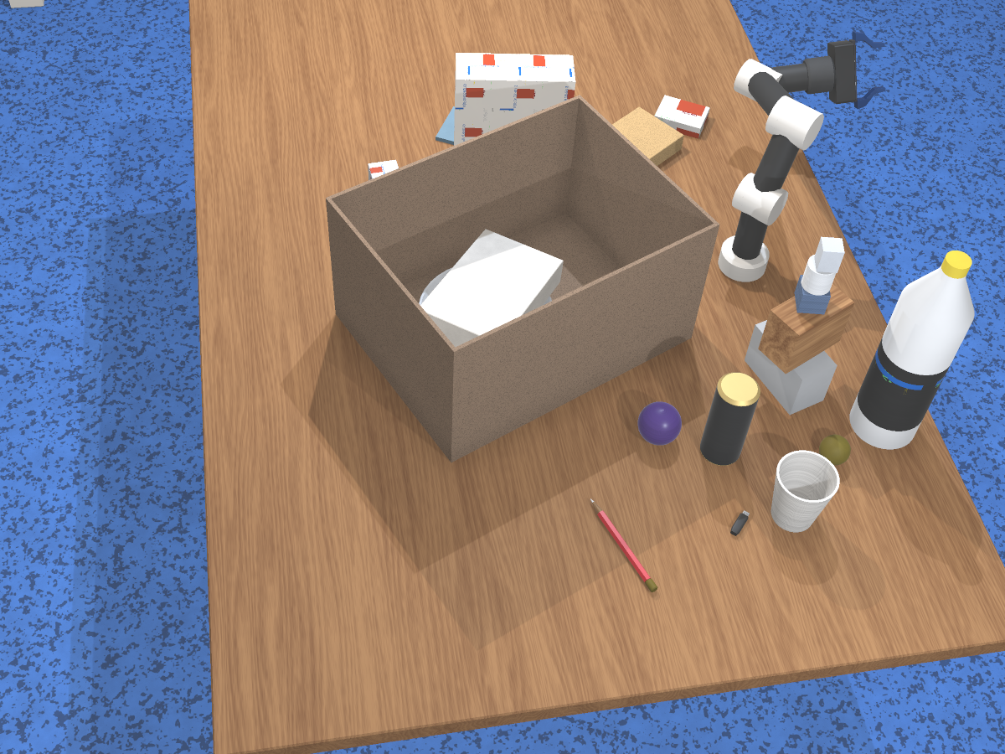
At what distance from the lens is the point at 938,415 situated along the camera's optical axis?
8.701 ft

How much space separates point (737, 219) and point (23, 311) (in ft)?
5.294

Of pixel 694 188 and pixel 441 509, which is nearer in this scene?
pixel 441 509

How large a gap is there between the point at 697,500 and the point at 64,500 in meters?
1.375

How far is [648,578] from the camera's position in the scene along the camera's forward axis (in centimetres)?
150.1

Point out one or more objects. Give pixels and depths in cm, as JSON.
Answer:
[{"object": "ball", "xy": [835, 449], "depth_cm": 160.3}]

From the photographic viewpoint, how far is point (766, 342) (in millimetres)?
1630

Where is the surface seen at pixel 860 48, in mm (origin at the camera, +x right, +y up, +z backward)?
(987, 906, -3456)

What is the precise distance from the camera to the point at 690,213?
1623 mm

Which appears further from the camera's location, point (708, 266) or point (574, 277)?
point (574, 277)

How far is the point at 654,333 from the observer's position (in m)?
1.685

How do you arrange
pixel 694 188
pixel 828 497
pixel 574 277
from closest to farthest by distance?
1. pixel 828 497
2. pixel 574 277
3. pixel 694 188

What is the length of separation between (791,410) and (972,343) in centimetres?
129.8

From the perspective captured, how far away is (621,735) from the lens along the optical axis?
85.50 inches

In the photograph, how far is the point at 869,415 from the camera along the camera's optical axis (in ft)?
5.327

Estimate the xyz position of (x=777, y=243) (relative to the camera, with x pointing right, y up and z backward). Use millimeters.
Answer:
(414, 201, -1886)

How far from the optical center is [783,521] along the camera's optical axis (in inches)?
61.08

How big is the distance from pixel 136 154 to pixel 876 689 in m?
2.068
